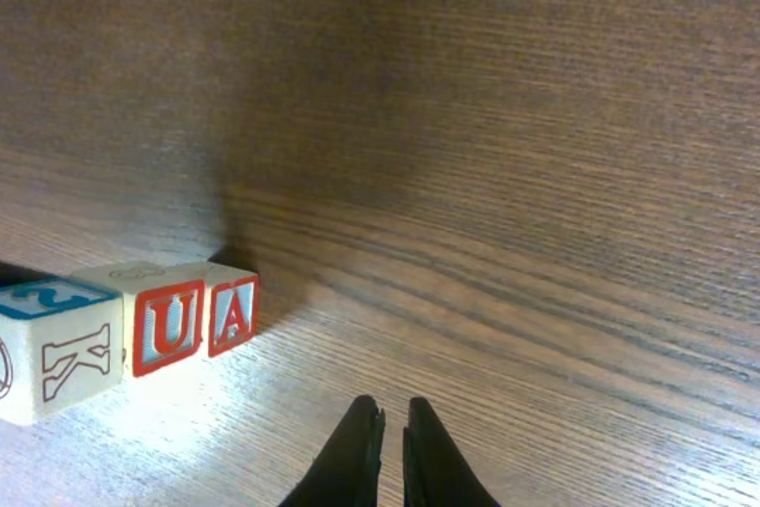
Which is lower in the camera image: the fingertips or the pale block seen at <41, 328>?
the fingertips
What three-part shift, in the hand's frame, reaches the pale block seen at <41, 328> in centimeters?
9.1 left; 0.3 up; 2.7 forward
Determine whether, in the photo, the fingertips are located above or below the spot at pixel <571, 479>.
above
